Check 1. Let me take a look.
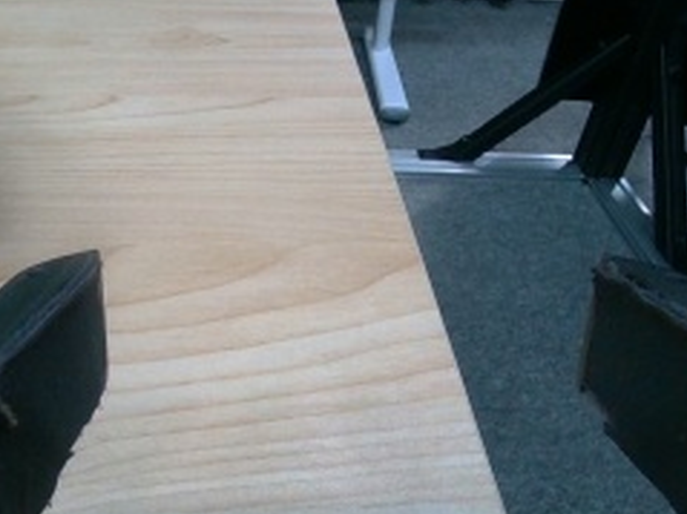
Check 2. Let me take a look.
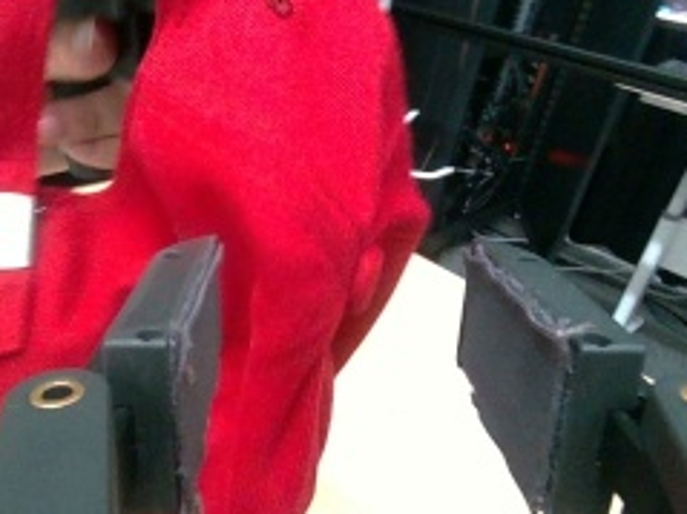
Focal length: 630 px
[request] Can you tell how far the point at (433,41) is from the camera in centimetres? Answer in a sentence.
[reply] The scene depth at the point at (433,41) is 175.0 cm.
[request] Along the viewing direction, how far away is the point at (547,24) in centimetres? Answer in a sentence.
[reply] The depth of the point at (547,24) is 215.5 cm.
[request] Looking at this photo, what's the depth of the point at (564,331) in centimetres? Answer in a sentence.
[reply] The point at (564,331) is at a depth of 8.5 cm.
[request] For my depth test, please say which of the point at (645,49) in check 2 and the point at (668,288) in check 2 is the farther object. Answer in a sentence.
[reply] Out of the point at (645,49) in check 2 and the point at (668,288) in check 2, the one further from the camera is the point at (668,288) in check 2.
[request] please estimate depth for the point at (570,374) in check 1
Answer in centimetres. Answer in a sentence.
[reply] The z-distance from the camera to the point at (570,374) in check 1 is 96.7 cm.
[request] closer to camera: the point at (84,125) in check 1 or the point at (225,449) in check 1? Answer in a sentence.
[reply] Of the point at (84,125) in check 1 and the point at (225,449) in check 1, the one in front from the camera's view is the point at (225,449) in check 1.
